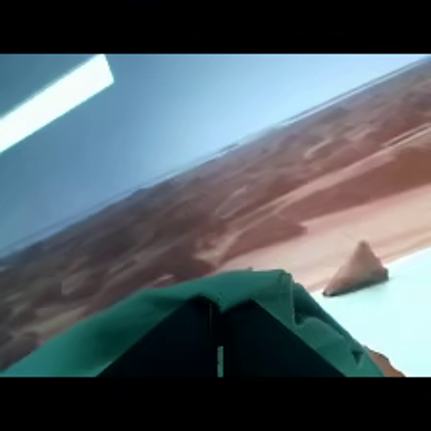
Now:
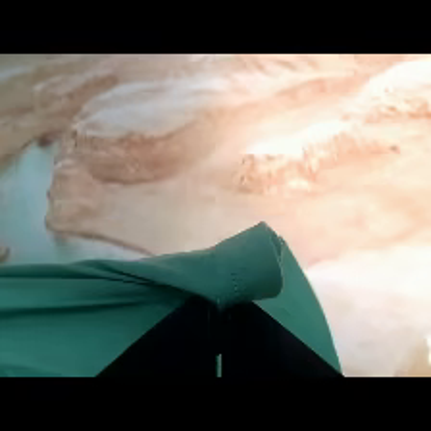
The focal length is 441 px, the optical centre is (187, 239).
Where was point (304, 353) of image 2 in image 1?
on the gripper
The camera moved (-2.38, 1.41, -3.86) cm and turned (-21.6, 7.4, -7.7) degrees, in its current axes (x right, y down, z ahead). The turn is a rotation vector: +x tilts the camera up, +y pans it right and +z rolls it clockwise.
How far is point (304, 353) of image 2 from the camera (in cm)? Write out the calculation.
Match in image 1: it moves with the camera, so can't triangulate
Estimated depth ≈ 10.8 cm
